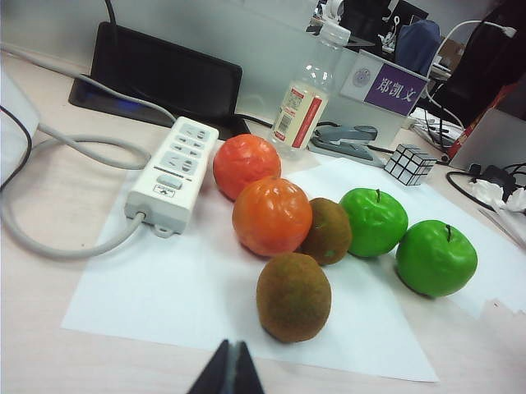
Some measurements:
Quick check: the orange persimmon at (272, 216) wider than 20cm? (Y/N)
N.
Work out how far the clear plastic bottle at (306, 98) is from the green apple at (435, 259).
28.5cm.
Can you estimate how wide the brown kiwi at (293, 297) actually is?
5.6cm.
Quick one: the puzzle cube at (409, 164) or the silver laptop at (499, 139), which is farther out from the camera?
The silver laptop.
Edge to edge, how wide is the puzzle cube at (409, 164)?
7.5cm.
